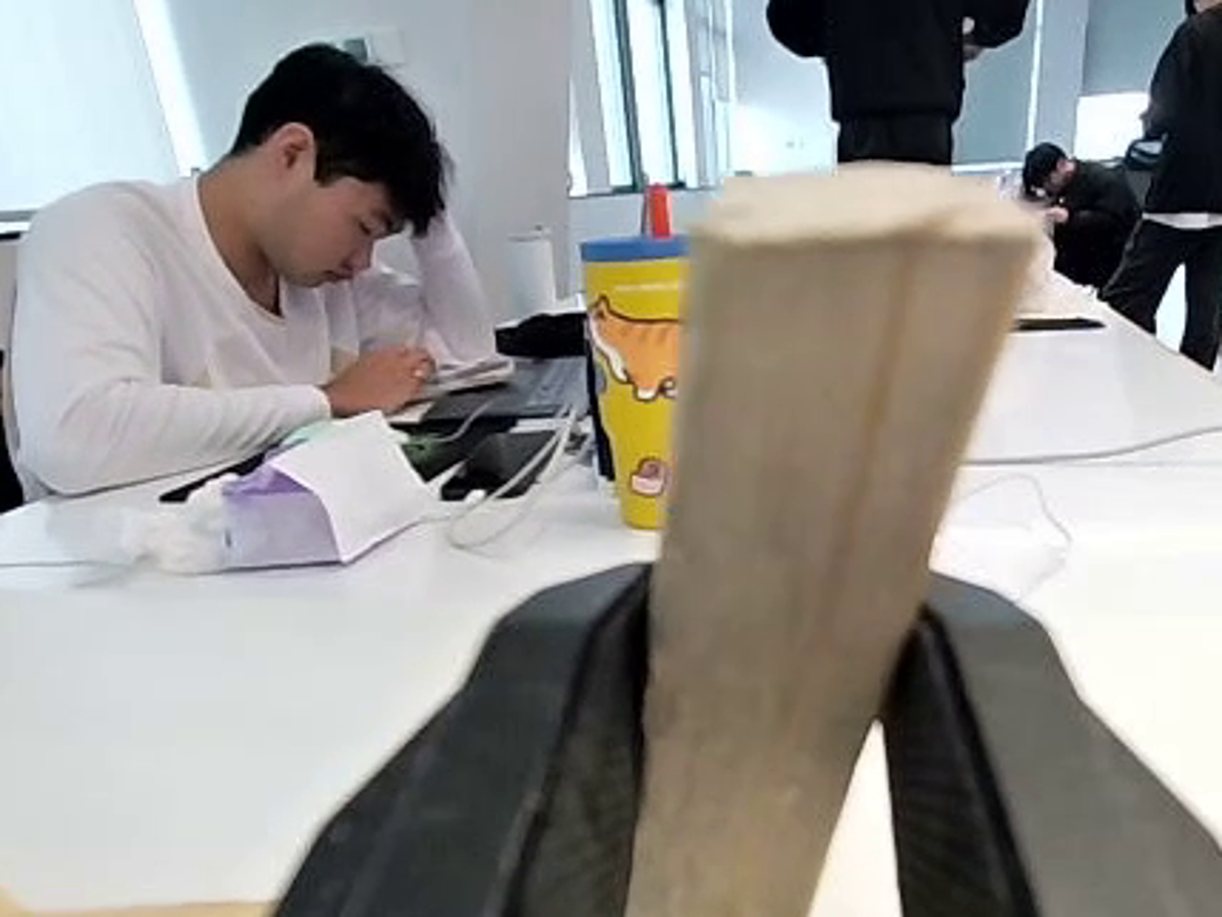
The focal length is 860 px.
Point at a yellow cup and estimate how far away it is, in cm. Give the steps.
Pixel: (630, 277)
Edge pixels: (635, 240), (635, 525)
Size in pixels = 525 - 240 = 285 px
Physical size: about 17.6 cm
Depth = focal length * physical size / size in pixels = 860 * 17.6 / 285 = 53.1 cm
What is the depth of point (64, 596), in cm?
53.6
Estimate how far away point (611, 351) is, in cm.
53.3
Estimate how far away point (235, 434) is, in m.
0.787
